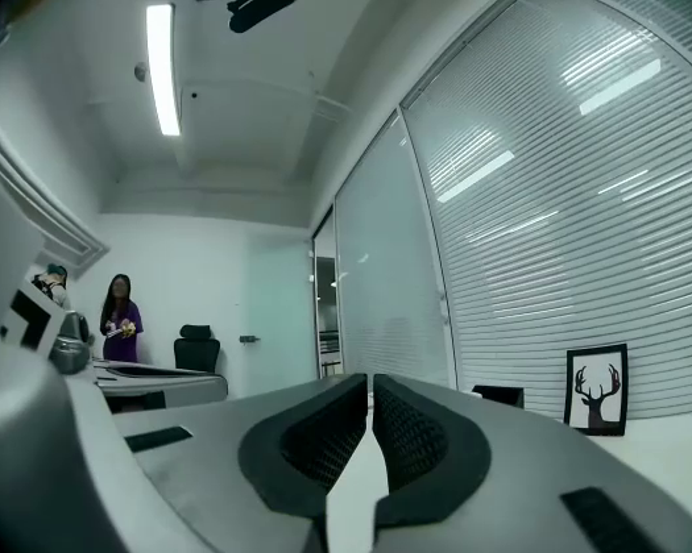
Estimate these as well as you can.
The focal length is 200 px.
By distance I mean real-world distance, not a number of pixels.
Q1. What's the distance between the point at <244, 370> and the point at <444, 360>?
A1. I'd say 223.9 cm.

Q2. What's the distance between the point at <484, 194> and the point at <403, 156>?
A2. I'd say 57.9 cm.

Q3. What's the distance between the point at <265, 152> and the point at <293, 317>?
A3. I'd say 234.8 cm.

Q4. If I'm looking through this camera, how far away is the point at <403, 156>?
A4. 97.5 cm from the camera.

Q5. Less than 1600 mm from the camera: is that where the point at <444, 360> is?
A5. Yes

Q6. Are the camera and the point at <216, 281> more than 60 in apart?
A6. Yes

